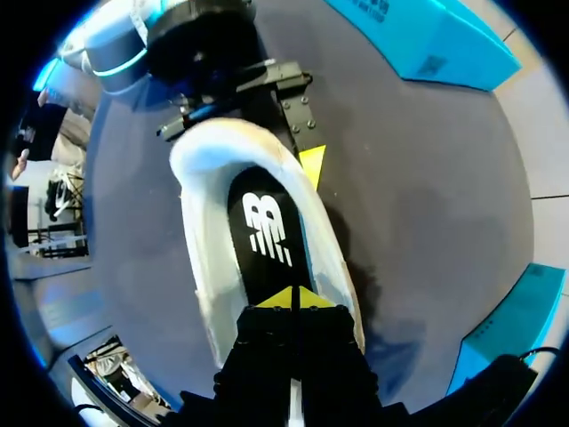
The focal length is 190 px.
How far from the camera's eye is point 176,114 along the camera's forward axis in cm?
18.8

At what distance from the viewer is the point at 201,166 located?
8.1cm

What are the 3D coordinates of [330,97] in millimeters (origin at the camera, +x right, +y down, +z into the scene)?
(38, -138, 178)

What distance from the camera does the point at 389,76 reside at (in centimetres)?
17.4

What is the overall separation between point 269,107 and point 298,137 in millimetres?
92

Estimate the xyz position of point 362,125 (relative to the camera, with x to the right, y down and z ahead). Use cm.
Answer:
(7.1, -10.0, 17.6)

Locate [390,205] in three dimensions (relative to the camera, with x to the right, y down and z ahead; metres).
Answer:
(0.096, -0.014, 0.174)

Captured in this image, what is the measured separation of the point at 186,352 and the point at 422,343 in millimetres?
334

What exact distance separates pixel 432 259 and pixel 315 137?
18.3cm

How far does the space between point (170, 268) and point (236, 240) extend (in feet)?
0.406

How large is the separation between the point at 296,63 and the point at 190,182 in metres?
0.111

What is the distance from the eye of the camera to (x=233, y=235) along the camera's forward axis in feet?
0.461

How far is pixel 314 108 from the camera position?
0.179m

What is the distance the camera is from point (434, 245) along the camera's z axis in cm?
17.0

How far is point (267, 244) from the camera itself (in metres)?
0.138

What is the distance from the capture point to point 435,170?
0.171 metres

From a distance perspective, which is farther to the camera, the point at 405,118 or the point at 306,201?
the point at 405,118

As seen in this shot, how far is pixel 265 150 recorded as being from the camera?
0.077 meters

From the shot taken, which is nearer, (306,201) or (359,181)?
(306,201)

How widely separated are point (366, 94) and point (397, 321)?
10.61 inches
